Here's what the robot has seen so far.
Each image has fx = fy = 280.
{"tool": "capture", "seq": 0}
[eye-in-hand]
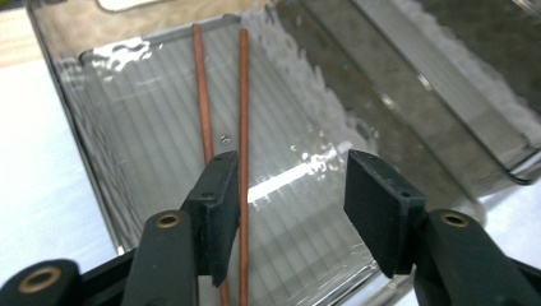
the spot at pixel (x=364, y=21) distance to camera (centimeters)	19.2
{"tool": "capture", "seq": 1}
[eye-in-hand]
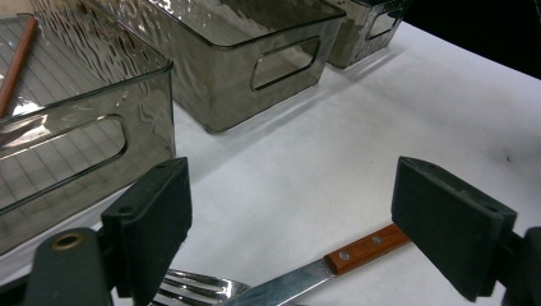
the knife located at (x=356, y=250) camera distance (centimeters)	16.6
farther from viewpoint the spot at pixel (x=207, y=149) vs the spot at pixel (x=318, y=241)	spot at pixel (x=207, y=149)
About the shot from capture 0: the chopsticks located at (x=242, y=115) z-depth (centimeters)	22.0
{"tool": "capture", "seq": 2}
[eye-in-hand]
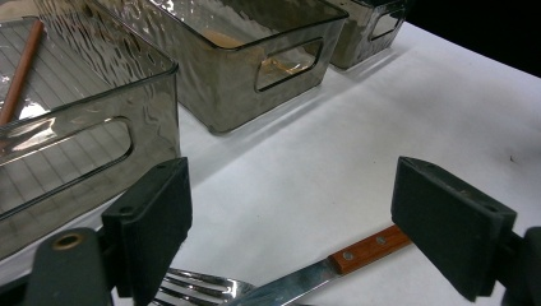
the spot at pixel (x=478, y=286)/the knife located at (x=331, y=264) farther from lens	knife located at (x=331, y=264)
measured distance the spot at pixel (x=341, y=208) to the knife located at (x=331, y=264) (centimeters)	4.8
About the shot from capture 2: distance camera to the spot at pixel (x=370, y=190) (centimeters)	21.7
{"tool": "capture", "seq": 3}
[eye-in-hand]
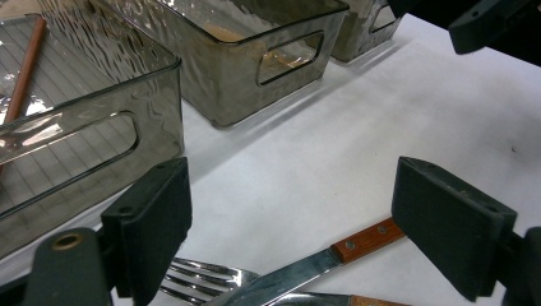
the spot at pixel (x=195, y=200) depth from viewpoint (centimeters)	18.3
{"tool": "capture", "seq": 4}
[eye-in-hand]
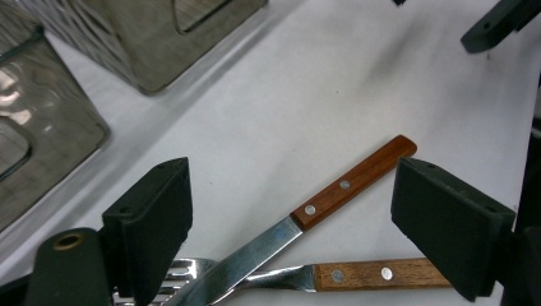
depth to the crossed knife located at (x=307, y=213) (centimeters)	15.3
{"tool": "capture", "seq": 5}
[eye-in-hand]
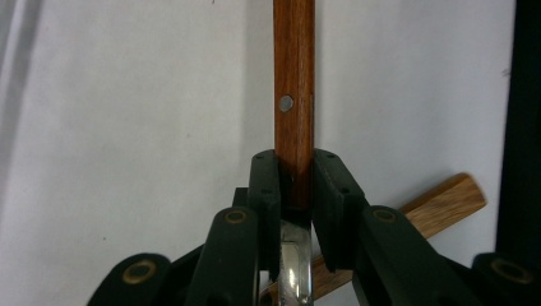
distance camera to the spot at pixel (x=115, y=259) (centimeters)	12.0
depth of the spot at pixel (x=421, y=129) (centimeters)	12.6
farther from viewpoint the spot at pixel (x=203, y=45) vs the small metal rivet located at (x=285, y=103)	spot at pixel (x=203, y=45)
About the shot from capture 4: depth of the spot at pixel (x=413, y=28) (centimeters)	26.1
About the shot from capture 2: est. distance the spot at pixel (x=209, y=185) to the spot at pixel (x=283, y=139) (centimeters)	7.8
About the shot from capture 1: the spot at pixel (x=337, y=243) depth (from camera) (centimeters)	18.0
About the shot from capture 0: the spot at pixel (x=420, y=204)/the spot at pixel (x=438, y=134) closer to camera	spot at pixel (x=420, y=204)
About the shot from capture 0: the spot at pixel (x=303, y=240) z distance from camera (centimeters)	19.0
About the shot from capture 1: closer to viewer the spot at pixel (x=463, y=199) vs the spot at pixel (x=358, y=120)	spot at pixel (x=463, y=199)
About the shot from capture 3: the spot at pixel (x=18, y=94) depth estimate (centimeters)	20.7
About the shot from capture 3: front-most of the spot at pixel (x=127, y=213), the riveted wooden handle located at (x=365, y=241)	spot at pixel (x=127, y=213)
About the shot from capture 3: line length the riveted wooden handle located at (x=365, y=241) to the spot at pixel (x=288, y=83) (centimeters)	15.5
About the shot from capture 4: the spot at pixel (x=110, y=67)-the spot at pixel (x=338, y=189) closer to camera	spot at pixel (x=338, y=189)
